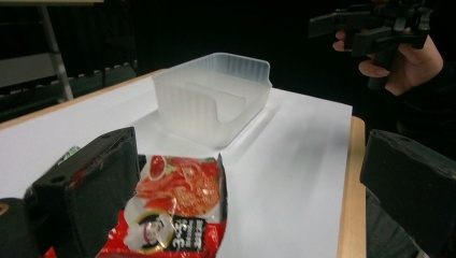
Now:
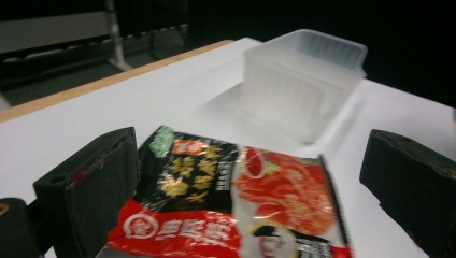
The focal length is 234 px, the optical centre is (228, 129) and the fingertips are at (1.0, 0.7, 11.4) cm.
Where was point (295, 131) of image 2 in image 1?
[205, 139]
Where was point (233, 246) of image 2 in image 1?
[120, 236]
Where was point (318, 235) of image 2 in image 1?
[197, 216]
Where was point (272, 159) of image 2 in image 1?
[172, 162]
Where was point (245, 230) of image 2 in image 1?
[132, 221]
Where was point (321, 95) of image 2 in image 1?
[215, 103]
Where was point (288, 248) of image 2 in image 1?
[166, 229]
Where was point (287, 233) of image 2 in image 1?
[167, 217]
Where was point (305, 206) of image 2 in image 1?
[192, 195]
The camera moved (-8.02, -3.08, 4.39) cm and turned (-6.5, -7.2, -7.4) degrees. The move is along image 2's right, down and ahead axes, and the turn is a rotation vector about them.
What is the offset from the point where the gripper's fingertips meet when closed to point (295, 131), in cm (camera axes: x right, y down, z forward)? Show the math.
Same point in image 1: (205, 139)
Lens distortion: small
Without the rotation = (205, 139) rotated by (6.5, 7.2, 7.4) degrees = (235, 111)
Parallax in x = 235 - 295 = -60 px
Pixels from centre = 235 - 228 = 7 px
Depth = (focal length · move right - pixels from centre · move ahead) / parallax = (234 · (-8.02) - 7 · 4.39) / (-60) = (-1876.68 - 30.73) / (-60) = -1907.41 / (-60) = 31.8 cm
Right of the camera = (x - centre x) · depth / focal length = (295 - 228) · 31.8 / 234 = 9.1 cm
Down from the camera = (y - centre y) · depth / focal length = (131 - 129) · 31.8 / 234 = 0.3 cm
Offset = (right, down, depth) - fingertips = (9.1, 0.3, 31.8) - (1.0, 0.7, 11.4) = (8.1, -0.4, 20.4) cm
Between the fingers? no
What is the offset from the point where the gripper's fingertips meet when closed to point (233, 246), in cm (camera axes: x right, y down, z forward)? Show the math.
Same point in image 1: (120, 236)
Lens distortion: small
Without the rotation = (120, 236) rotated by (6.5, 7.2, 7.4) degrees = (147, 190)
Parallax in x = 147 - 233 = -86 px
Pixels from centre = 147 - 228 = -81 px
Depth = (focal length · move right - pixels from centre · move ahead) / parallax = (234 · (-8.02) - (-81) · 4.39) / (-86) = (-1876.68 - (-355.59)) / (-86) = -1521.09 / (-86) = 17.7 cm
Right of the camera = (x - centre x) · depth / focal length = (233 - 228) · 17.7 / 234 = 0.4 cm
Down from the camera = (y - centre y) · depth / focal length = (246 - 129) · 17.7 / 234 = 8.8 cm
Offset = (right, down, depth) - fingertips = (0.4, 8.8, 17.7) - (1.0, 0.7, 11.4) = (-0.6, 8.1, 6.3) cm
Between the fingers? no
